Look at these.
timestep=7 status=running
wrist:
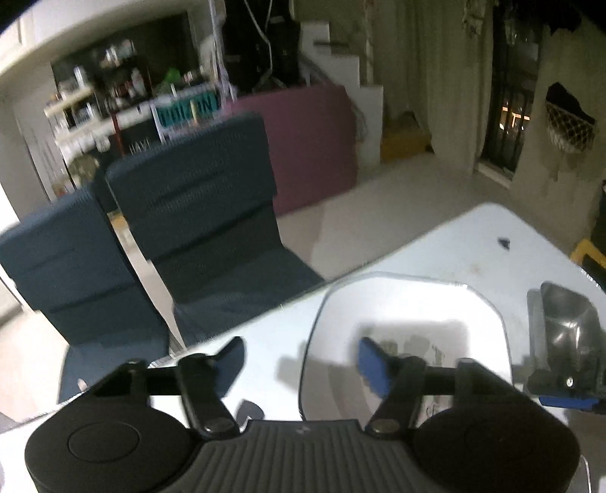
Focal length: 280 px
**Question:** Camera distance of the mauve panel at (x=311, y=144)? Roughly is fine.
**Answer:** 156 cm

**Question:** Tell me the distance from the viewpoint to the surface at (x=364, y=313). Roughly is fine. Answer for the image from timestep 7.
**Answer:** 28 cm

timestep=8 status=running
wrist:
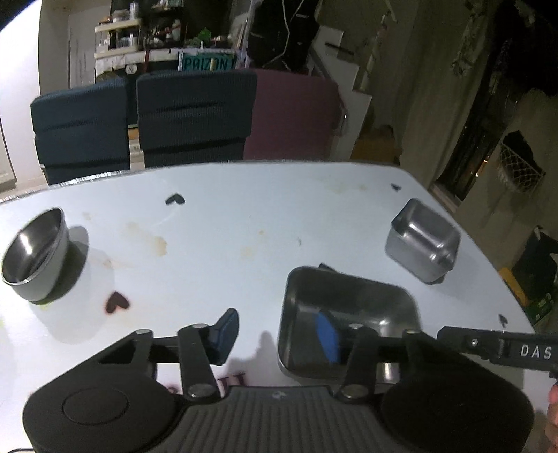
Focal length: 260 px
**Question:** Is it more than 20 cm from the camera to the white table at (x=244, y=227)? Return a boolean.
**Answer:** True

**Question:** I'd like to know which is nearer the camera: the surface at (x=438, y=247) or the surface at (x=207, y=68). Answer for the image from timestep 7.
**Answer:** The surface at (x=438, y=247)

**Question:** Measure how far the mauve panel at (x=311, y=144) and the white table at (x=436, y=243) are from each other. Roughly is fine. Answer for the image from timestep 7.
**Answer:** 142 cm

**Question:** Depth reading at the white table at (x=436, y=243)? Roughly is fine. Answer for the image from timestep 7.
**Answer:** 37 cm

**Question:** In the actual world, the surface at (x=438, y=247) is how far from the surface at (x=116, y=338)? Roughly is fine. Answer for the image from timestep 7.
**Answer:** 82 cm

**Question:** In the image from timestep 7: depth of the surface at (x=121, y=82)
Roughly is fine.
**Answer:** 110 cm

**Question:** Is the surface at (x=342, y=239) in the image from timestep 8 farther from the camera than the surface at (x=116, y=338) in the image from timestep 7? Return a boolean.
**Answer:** False

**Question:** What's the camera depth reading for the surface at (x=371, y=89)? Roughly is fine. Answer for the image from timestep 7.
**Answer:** 172 cm

